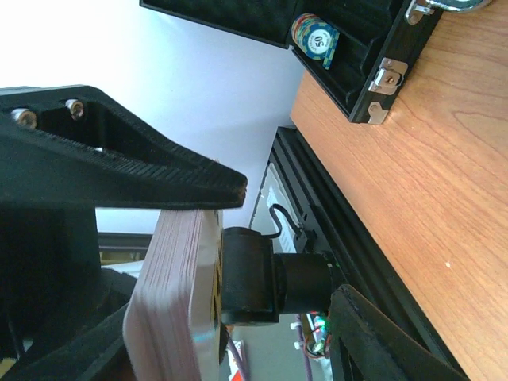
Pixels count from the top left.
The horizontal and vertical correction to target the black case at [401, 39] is 10.5 cm right and 7.3 cm up.
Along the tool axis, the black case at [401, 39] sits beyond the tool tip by 18.7 cm.
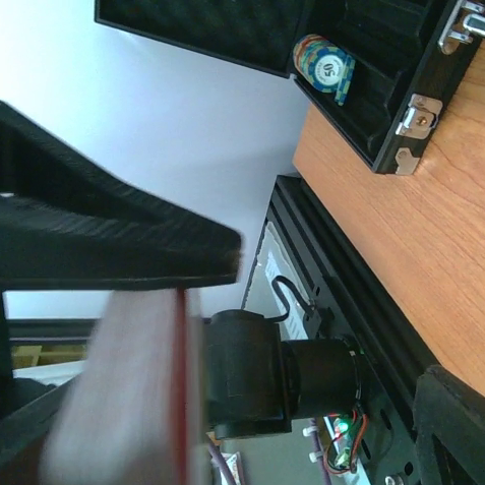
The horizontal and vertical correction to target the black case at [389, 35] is 8.4 cm right and 8.4 cm up.
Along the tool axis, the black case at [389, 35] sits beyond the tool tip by 27.8 cm.
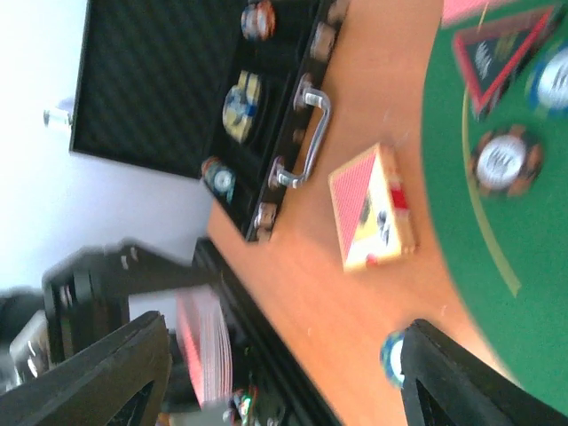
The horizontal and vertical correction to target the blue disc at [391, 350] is 7.7 cm right and 13.3 cm down.
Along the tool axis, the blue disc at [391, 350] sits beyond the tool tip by 11.9 cm.
